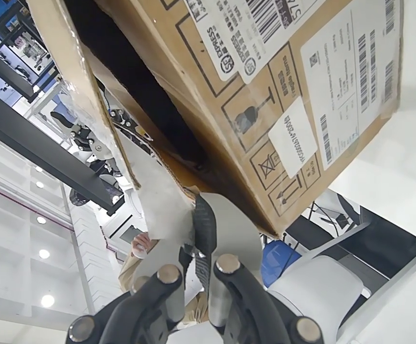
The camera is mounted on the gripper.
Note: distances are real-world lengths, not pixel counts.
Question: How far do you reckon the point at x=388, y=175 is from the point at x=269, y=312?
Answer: 12.1 in

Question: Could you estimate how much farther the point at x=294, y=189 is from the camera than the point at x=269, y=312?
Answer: 4.5 in

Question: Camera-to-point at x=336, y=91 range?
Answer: 6.2 in

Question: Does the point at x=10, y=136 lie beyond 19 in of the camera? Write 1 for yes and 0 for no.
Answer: 1

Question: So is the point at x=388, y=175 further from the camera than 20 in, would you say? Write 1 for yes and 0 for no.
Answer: 0

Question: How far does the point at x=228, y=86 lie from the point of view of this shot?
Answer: 4.4 in

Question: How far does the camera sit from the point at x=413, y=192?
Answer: 10.6 in

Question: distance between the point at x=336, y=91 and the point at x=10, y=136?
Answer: 32.2 in

